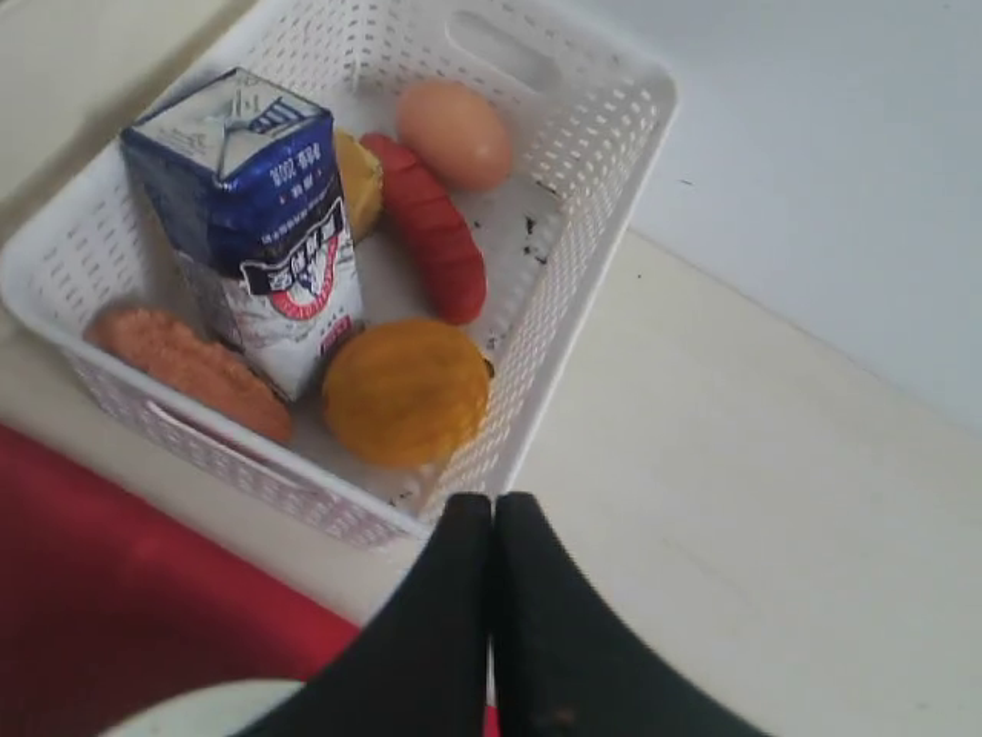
Width of the blue milk carton please. Tell me briefly. -> Maybe 56 millimetres.
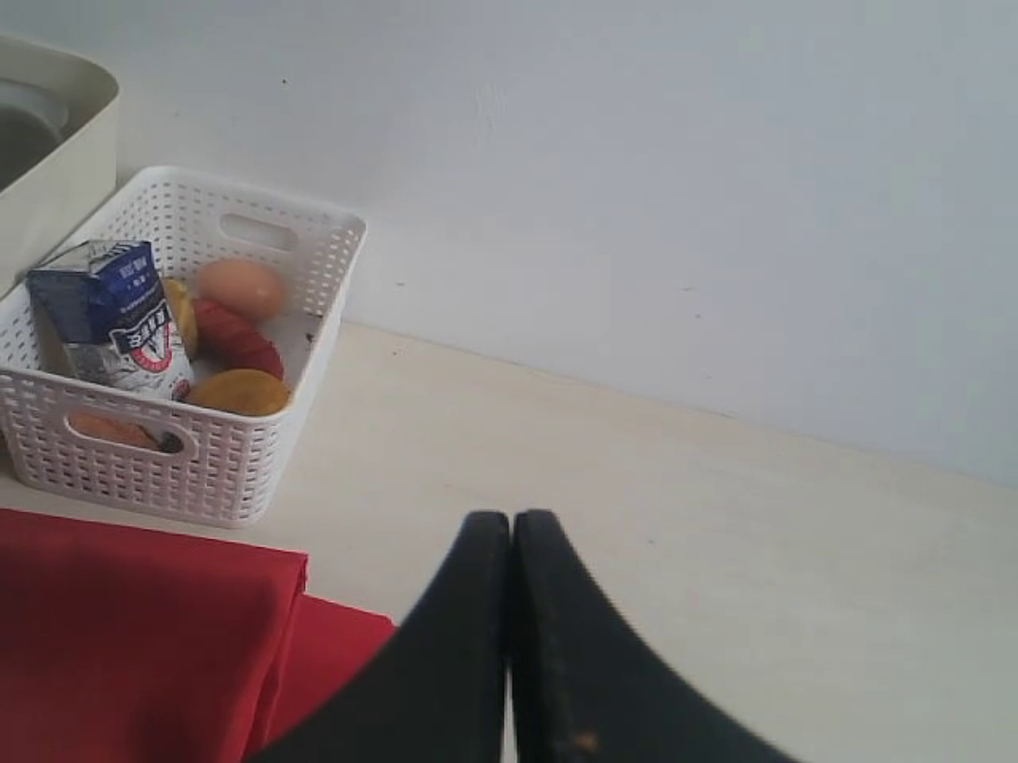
Width of the egg at 245,286 please. Tell me briefly. -> Maybe 38 millimetres.
